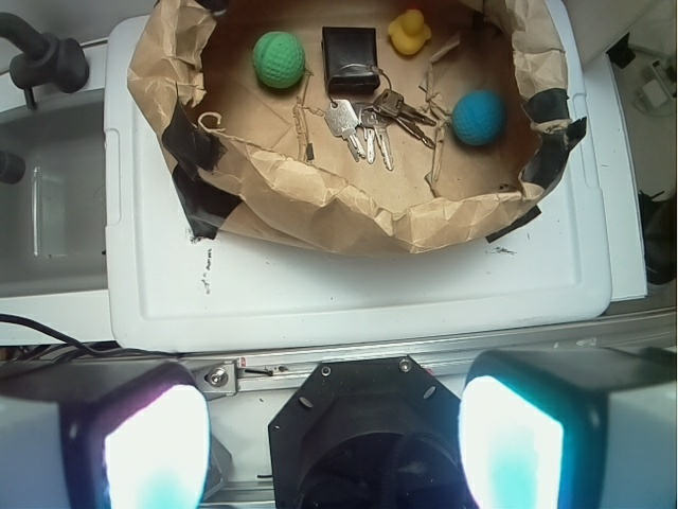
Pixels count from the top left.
1. Is there a black wallet in view? Write 1 for yes and 0 for no.
1
2. Locate the yellow rubber duck with one point.
x=410, y=31
